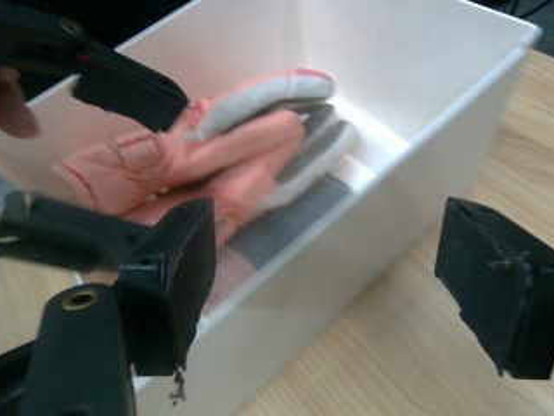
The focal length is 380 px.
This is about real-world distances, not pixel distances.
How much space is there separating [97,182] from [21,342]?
0.627ft

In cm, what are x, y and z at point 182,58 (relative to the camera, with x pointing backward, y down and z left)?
(-31.1, -12.3, 7.7)

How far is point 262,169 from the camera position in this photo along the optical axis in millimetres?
273

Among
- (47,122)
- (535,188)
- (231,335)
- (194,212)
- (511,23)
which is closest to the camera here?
(194,212)

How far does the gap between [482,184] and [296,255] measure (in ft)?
0.747

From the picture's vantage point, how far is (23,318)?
13.49 inches

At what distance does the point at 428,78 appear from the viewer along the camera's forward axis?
28.4 cm

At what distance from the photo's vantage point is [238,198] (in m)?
0.269

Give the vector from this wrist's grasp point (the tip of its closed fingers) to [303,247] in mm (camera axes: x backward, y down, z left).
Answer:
(-53, 11, 1)

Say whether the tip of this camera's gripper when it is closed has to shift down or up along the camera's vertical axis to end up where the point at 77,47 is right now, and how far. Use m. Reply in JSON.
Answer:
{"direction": "up", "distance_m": 0.065}

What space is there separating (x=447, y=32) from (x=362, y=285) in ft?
0.600

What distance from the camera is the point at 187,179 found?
26.1 centimetres

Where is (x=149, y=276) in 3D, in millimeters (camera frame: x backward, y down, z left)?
(-66, 12, 22)

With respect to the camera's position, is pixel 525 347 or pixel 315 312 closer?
pixel 525 347

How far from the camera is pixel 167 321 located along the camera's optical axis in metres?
0.068

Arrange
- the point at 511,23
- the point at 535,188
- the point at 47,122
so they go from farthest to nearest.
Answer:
1. the point at 535,188
2. the point at 47,122
3. the point at 511,23

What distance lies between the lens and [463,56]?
24.8 centimetres

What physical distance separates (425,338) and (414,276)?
0.047 metres

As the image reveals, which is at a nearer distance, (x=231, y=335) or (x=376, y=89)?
(x=231, y=335)

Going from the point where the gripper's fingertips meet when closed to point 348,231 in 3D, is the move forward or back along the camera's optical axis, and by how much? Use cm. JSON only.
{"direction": "forward", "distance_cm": 7.7}

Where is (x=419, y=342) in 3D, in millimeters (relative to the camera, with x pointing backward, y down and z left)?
(-263, 95, -102)

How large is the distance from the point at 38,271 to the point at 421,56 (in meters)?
0.388

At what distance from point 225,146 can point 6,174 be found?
153 millimetres

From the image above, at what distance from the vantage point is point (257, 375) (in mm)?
242

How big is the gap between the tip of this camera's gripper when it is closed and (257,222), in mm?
207

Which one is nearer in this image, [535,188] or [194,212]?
[194,212]

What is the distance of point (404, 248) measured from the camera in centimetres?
29.3
